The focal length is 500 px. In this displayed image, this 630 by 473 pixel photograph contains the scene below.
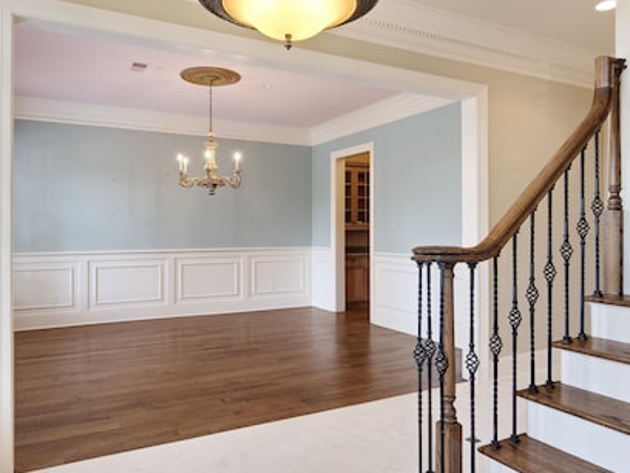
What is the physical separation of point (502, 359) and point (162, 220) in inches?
181

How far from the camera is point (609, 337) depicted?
2079mm

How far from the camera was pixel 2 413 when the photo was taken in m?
2.41

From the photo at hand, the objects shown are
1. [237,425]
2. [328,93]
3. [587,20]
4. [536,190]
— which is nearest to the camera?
[536,190]

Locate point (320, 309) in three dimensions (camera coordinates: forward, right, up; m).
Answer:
(7.35, 0.08, -1.07)

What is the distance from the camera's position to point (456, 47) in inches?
147

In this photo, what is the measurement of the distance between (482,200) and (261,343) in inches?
106

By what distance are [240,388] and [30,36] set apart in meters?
3.17

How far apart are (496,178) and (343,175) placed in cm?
344

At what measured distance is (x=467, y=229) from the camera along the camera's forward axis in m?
3.96

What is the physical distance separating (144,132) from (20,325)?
275 cm

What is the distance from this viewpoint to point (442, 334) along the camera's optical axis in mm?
1899

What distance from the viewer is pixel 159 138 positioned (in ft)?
21.6

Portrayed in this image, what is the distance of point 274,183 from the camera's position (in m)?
7.41

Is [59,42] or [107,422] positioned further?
[59,42]

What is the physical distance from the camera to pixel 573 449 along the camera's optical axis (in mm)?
1778

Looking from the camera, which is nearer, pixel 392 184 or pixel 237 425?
pixel 237 425

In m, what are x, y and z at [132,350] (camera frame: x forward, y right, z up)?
(4.96, -1.80, -1.11)

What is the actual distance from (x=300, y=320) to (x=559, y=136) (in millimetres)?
3773

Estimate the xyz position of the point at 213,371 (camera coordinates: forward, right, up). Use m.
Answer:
(4.22, -0.85, -1.13)

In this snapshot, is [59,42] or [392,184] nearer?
[59,42]

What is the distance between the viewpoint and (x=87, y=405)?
344cm

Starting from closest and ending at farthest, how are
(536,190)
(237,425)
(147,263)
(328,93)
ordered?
(536,190), (237,425), (328,93), (147,263)
